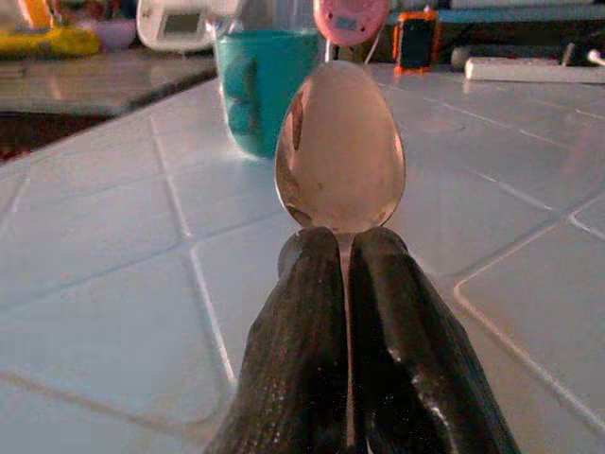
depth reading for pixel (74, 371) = 13.0 cm.
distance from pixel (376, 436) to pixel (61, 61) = 107.3 cm.
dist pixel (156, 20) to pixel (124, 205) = 80.8 cm.
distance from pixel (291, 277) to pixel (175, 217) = 16.5 cm.
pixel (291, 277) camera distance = 7.2 cm.
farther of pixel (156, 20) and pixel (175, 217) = Pixel (156, 20).
